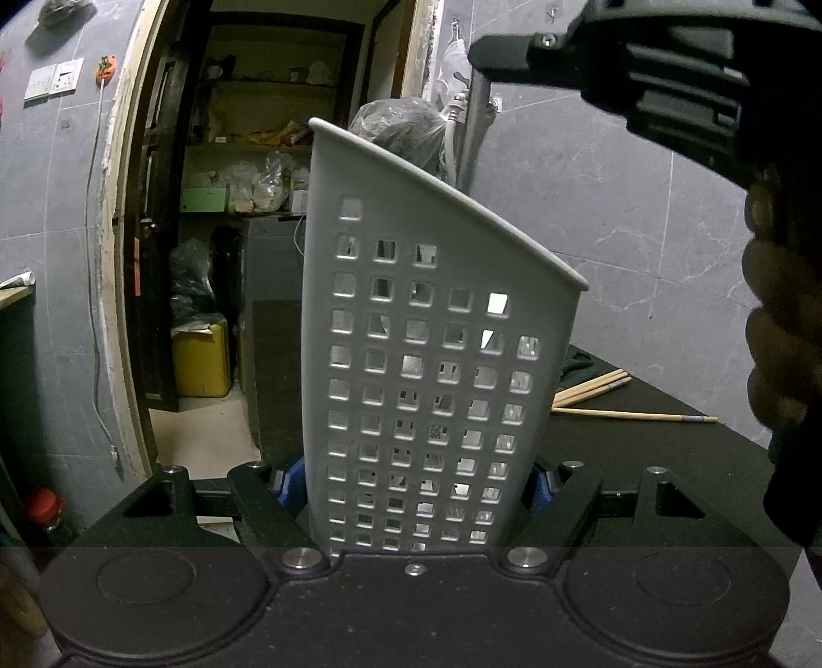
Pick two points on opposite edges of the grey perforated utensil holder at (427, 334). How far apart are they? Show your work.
True size ≈ 6.6 cm
Edges: (301, 335), (568, 346)
Apparent size = √((568 - 301)² + (346 - 335)²) = 267 px
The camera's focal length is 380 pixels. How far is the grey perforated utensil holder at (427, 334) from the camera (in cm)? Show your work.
Distance from the camera = focal length × true size / apparent size = 380 × 6.6 / 267 = 9.4 cm
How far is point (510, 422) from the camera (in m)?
0.10
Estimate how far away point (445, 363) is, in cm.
9.3
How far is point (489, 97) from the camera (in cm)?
74.0
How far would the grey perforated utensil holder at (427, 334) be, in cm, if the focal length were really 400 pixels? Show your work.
Distance from the camera = focal length × true size / apparent size = 400 × 6.6 / 267 = 9.9 cm
